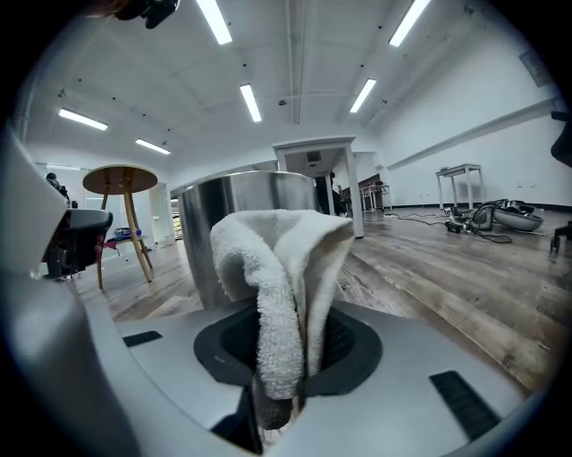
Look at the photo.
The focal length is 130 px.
**Which has more distance from the camera: pixel (186, 183) or pixel (323, 159)?**
Pixel (186, 183).

**Pixel (186, 183) from pixel (391, 191), distance?**
7.63 m.

**Need depth of pixel (391, 191) from the camera.**
4.07 m.

**Depth check: is pixel (192, 303) in front of pixel (234, 114) from the camera's point of view?**
Yes.

**Can you tell how far pixel (326, 158) is from the camera?**
1.08 m.

**Using depth, how far is pixel (326, 158) from pixel (234, 114)?**
4.17 m.

